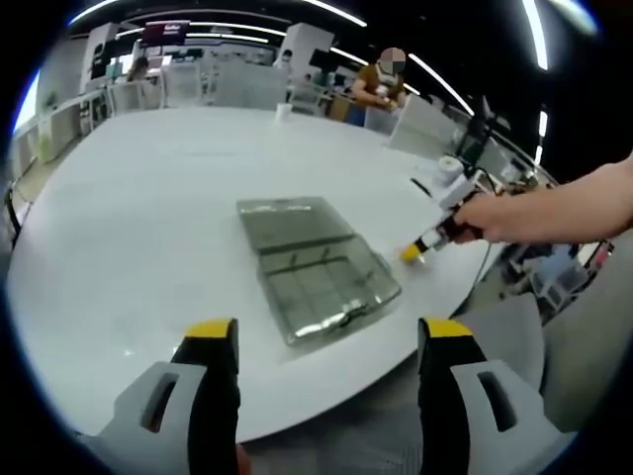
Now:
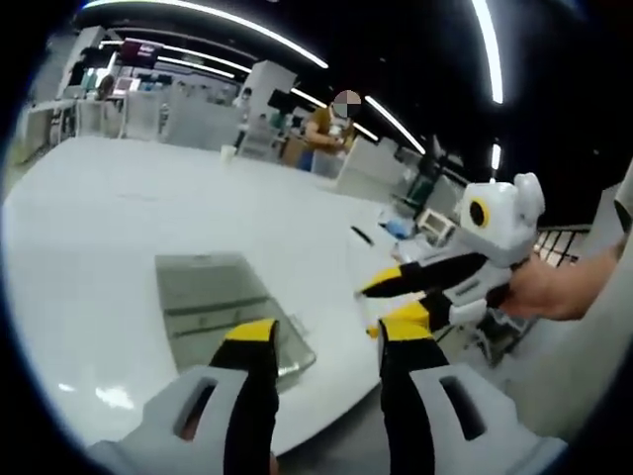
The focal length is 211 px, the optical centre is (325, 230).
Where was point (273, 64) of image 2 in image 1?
[308, 26]
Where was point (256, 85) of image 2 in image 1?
[295, 46]
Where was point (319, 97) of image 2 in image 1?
[361, 55]
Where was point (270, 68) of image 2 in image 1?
[306, 30]
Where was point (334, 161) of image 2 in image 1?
[388, 118]
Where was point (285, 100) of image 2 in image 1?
[326, 59]
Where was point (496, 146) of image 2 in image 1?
[542, 113]
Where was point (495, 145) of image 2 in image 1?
[542, 112]
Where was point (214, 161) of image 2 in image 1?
[269, 118]
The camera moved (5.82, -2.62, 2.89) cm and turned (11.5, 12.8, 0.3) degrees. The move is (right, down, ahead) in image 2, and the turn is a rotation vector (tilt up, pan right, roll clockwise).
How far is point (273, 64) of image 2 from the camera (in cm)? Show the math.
Same point in image 1: (308, 26)
Lens distortion: too large to triangulate
Depth by eye: about 347.9 cm
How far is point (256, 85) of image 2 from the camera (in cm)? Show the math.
Same point in image 1: (295, 46)
Lens distortion: too large to triangulate
Depth by eye: about 358.3 cm
